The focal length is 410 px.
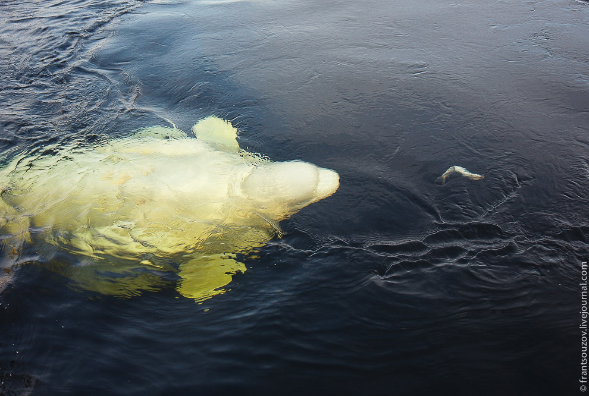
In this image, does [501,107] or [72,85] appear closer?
[501,107]

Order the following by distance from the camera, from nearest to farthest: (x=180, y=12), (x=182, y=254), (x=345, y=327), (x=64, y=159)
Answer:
(x=345, y=327), (x=182, y=254), (x=64, y=159), (x=180, y=12)

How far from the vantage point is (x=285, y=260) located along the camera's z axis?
207 inches

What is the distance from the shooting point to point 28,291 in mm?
5027

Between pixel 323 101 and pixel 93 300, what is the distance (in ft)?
17.3

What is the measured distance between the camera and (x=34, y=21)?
12.8 meters

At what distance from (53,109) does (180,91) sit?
256cm

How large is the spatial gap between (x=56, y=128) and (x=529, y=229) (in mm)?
8073

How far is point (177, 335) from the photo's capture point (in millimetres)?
4508

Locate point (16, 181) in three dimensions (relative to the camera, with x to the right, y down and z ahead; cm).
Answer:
(-434, -26, 646)

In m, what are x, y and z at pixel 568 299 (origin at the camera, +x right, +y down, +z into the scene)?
(2.92, 1.08, 4.42)

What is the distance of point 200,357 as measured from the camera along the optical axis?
4262 millimetres

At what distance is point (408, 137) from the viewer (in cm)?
698

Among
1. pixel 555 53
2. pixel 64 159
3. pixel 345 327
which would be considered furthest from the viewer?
pixel 555 53

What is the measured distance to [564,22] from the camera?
10.1m

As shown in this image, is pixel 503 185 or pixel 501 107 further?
pixel 501 107

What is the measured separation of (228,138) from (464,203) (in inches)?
158

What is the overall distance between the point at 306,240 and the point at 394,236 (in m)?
1.15

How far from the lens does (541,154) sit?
20.7 feet

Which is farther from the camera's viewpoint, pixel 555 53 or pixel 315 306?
pixel 555 53

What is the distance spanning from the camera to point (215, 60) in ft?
32.0

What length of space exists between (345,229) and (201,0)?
1118cm

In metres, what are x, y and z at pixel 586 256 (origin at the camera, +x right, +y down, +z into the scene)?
(3.38, 0.68, 4.79)
